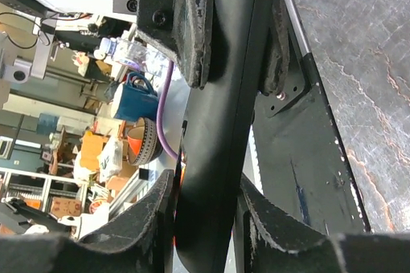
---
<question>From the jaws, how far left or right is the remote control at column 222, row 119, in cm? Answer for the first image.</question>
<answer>That's 0.6 cm to the right.</answer>
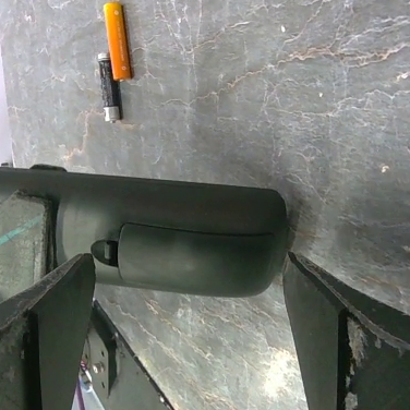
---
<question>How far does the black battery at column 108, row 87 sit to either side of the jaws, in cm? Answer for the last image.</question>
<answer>It's 4.9 cm to the left.</answer>
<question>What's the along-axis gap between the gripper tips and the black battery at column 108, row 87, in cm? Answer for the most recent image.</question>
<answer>Roughly 14.9 cm ahead of the tips.</answer>
